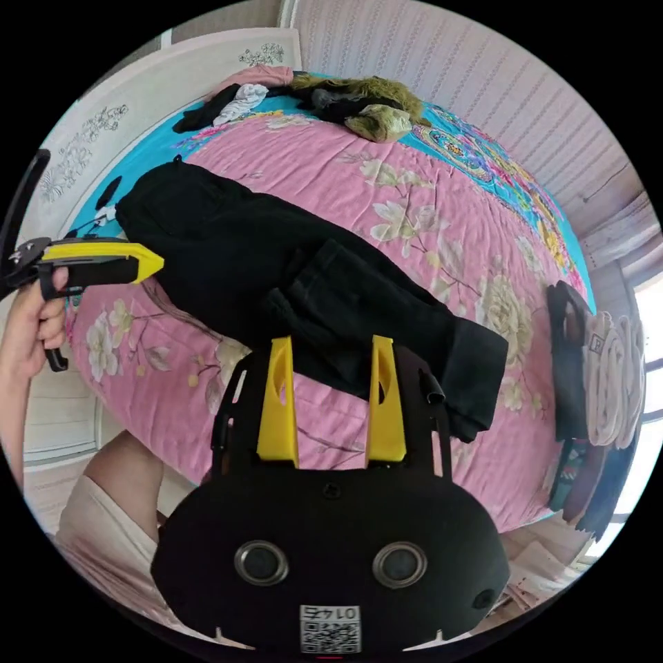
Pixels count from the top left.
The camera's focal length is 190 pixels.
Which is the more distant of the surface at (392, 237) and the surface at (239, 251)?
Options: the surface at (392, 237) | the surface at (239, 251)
the surface at (392, 237)
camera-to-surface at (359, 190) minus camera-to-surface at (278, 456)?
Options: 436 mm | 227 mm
227 mm
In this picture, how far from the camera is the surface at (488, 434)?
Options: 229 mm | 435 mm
229 mm
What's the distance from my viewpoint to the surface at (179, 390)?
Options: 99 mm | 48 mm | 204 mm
204 mm
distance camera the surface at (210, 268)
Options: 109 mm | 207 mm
207 mm
